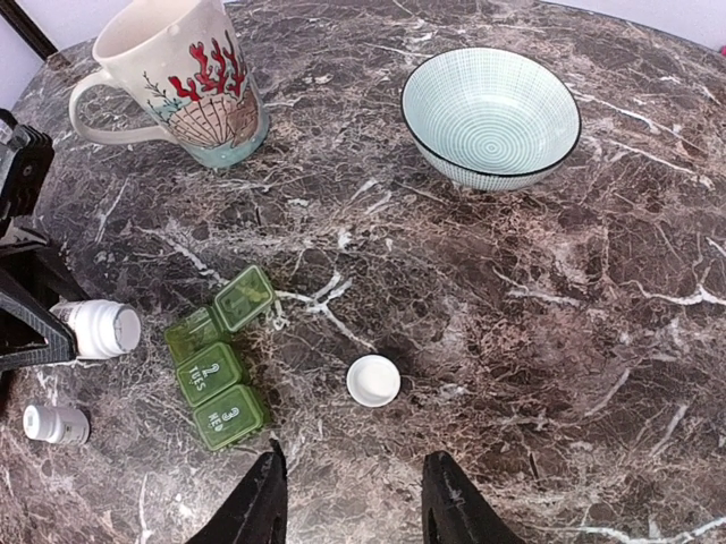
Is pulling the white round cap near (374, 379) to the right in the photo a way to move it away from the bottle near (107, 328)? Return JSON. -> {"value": "yes"}
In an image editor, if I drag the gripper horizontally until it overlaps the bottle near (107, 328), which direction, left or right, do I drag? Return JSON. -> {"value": "left"}
